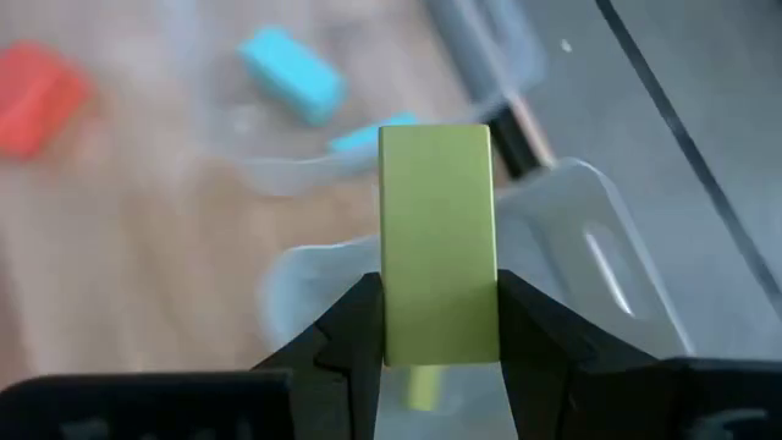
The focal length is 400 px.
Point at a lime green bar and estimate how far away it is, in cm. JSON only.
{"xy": [435, 157], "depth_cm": 10.2}
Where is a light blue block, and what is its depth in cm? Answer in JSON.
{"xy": [362, 136], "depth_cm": 25.6}
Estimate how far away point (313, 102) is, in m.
0.258
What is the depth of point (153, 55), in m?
0.279
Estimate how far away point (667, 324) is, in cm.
21.5
